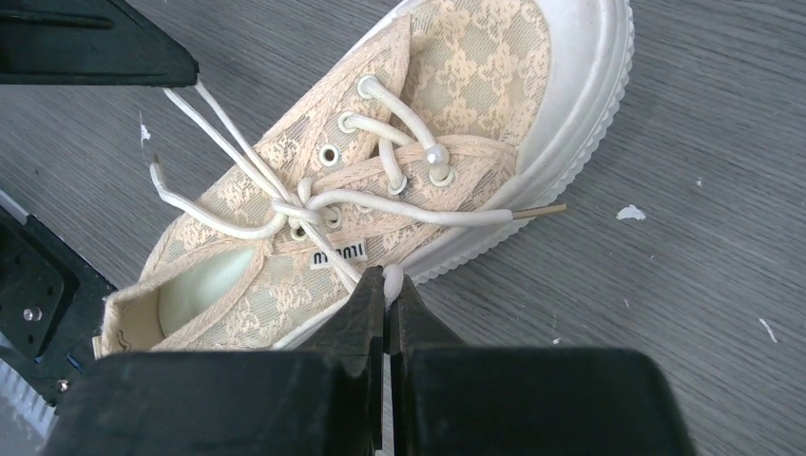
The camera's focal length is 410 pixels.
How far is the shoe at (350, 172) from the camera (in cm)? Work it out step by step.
Physical size ≈ 19.3 cm
Endpoints: (157, 245), (629, 69)
Size in the image = √((629 − 157)² + (245 − 69)²) = 504 px
Depth = focal length × physical size / size in the image = 410 × 19.3 / 504 = 15.7 cm
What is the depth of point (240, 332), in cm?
16.7
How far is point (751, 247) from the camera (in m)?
0.16
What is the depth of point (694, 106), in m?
0.16
